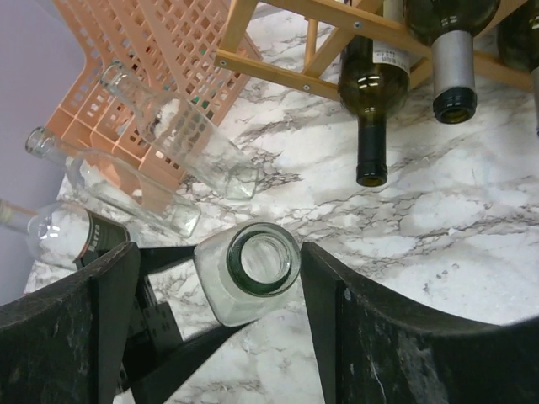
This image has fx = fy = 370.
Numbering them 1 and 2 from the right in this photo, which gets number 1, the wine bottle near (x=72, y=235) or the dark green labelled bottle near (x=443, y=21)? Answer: the dark green labelled bottle
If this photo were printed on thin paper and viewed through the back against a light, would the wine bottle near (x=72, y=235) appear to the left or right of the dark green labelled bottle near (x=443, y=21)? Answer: right
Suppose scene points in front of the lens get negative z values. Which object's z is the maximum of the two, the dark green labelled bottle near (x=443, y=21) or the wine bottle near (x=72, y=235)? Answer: the dark green labelled bottle
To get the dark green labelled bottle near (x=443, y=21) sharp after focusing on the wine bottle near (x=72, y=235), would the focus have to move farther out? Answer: no
